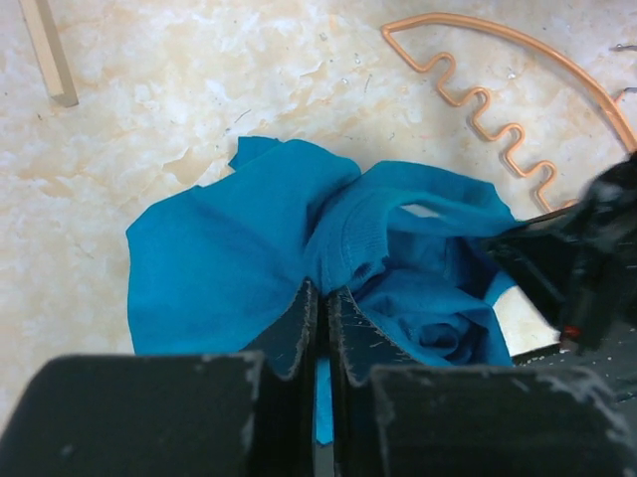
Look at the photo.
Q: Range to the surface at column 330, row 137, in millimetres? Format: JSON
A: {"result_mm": 361}
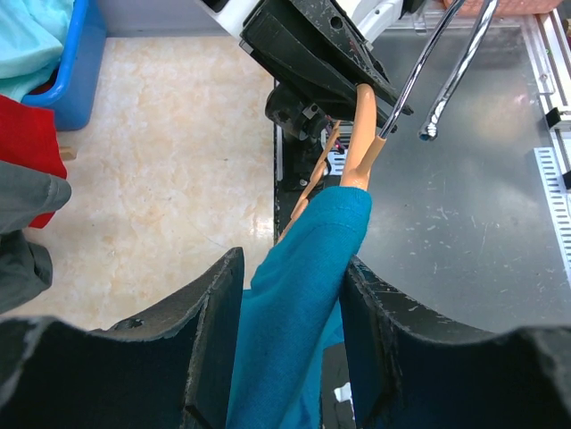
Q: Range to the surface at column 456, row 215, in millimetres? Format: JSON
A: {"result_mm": 592}
